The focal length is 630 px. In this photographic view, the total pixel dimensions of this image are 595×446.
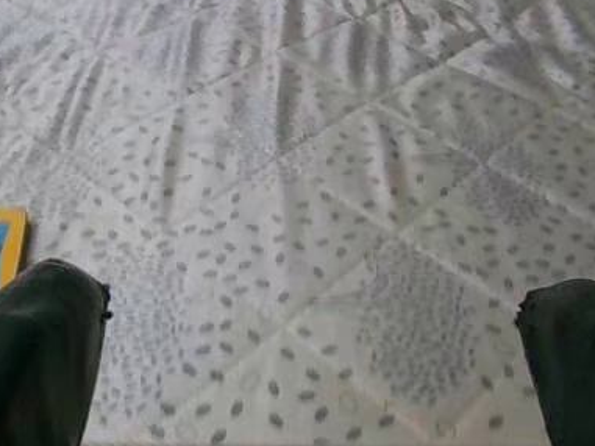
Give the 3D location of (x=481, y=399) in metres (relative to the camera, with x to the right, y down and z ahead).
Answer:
(0.092, 0.090, 0.318)

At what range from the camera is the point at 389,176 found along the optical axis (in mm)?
429

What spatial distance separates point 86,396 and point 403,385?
0.823 ft

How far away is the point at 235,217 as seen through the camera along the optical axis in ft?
1.290

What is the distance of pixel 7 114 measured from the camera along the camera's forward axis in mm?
453

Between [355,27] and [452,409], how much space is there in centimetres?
36.5

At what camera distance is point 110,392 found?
30.3cm

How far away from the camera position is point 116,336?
0.326 metres

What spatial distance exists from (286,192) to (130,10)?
0.882 feet

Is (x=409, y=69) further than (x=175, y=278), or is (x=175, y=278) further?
(x=409, y=69)

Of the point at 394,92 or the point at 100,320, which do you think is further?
the point at 394,92

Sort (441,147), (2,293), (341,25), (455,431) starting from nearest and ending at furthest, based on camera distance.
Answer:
(2,293), (455,431), (441,147), (341,25)

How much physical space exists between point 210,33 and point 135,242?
0.243 metres

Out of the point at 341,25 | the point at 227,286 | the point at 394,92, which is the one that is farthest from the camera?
the point at 341,25

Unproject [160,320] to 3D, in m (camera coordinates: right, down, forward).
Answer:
(-0.074, 0.053, 0.335)

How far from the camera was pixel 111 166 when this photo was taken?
420 millimetres

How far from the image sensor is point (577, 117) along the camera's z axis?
49.5cm

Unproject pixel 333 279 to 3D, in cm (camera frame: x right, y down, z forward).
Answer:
(2.0, 3.4, 36.4)

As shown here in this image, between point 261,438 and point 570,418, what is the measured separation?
0.743 ft

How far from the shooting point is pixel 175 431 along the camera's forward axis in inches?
11.54

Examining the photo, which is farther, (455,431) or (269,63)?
(269,63)

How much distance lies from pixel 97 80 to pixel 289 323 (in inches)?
10.53

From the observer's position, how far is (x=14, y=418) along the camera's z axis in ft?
0.208
